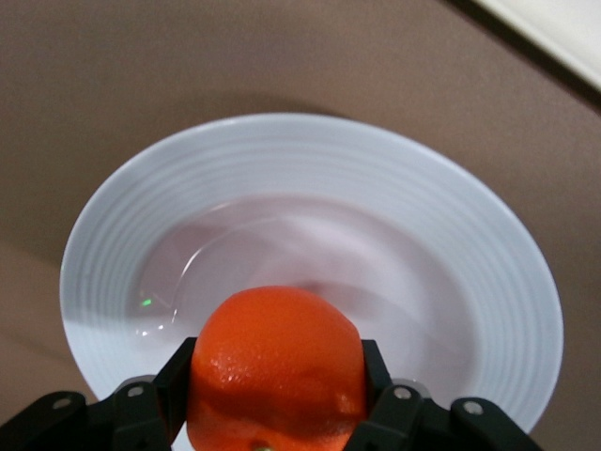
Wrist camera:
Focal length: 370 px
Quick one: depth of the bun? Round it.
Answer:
I can't see the bun here.
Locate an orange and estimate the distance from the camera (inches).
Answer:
(276, 369), 5 in
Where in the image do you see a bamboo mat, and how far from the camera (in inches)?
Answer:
I don't see any bamboo mat in this image.
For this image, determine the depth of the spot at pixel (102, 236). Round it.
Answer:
Approximately 6 in.
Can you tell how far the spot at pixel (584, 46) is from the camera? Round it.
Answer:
Roughly 5 in from the viewpoint.
